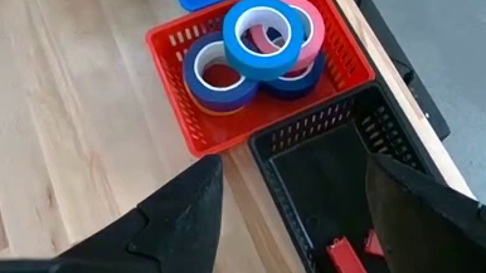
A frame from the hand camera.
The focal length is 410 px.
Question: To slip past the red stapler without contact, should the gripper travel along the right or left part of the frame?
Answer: Left.

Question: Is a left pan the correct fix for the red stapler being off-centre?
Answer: No.

